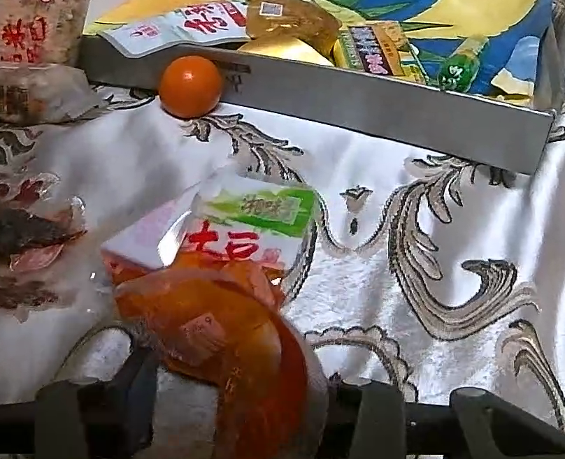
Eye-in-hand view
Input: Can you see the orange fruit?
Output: yes
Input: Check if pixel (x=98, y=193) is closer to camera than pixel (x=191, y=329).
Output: no
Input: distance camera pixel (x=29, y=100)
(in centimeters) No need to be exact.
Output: about 25 cm
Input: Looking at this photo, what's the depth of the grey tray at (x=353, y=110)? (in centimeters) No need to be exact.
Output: about 25 cm
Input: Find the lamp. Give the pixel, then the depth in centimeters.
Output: not in frame
